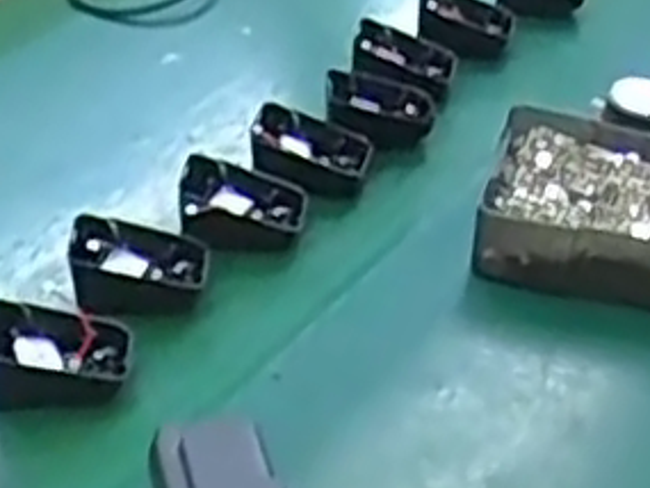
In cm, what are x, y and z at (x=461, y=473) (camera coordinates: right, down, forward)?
(6.3, 10.6, 59.5)

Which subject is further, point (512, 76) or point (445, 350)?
point (512, 76)

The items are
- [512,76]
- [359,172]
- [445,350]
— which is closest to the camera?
[445,350]

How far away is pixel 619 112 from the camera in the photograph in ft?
2.627

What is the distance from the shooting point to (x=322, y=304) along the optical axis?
703 millimetres

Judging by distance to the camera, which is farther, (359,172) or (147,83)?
(147,83)

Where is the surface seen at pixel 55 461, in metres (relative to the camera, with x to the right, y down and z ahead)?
(-0.125, 0.102, 0.620)

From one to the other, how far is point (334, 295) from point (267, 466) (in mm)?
160

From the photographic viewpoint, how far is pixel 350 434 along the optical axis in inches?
23.52

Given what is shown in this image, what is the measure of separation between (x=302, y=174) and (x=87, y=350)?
18.8cm

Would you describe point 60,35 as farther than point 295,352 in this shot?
Yes

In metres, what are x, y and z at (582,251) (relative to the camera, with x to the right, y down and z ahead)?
(0.137, 0.004, 0.683)

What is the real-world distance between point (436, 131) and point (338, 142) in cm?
6.7

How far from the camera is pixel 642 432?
0.628 m

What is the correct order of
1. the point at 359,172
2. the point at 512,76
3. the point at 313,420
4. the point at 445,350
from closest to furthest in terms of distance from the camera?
the point at 313,420 → the point at 445,350 → the point at 359,172 → the point at 512,76

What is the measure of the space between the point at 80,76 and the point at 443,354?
420mm

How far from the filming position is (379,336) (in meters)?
0.681

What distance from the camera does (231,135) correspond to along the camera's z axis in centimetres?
84.4

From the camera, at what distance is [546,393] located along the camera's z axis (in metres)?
0.637

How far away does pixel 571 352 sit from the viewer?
666 mm

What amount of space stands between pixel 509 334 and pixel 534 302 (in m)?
0.032

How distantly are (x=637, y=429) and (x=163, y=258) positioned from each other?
264mm

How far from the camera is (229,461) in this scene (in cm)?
56.3
